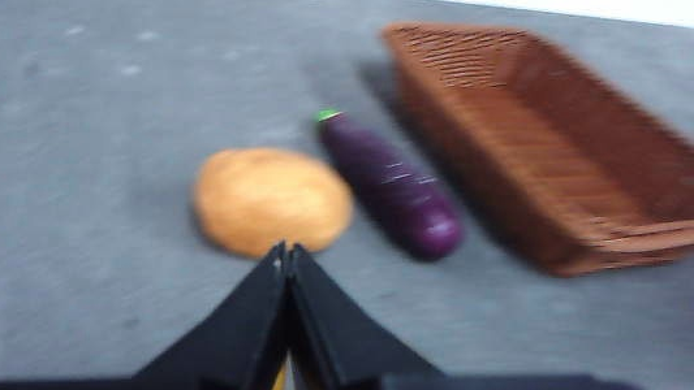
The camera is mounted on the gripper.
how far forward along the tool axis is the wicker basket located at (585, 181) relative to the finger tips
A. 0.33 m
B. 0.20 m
A. 0.33 m
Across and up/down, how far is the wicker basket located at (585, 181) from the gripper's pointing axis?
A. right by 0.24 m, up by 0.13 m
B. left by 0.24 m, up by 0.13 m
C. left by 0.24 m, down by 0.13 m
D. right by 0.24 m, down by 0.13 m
D. right by 0.24 m, down by 0.13 m
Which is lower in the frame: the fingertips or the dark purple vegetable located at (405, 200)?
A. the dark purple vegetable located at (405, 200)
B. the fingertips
B. the fingertips
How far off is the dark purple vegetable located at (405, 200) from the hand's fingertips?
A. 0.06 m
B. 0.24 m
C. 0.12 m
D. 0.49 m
B. 0.24 m
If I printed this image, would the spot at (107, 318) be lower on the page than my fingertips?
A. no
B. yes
B. yes
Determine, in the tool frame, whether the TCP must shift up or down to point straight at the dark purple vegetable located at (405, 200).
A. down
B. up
A. down
